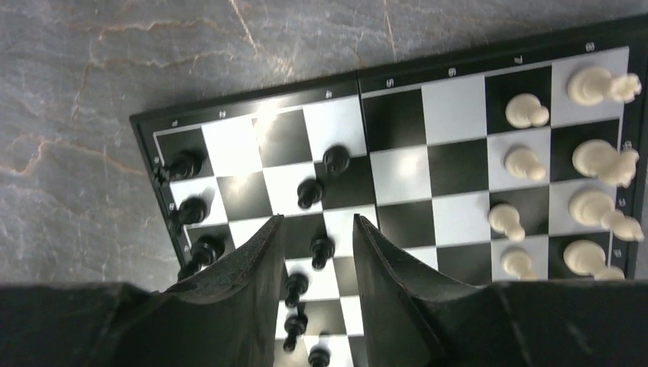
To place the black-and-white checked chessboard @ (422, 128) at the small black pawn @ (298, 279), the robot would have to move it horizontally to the left in the image.
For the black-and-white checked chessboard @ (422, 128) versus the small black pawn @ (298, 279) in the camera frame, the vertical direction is up.
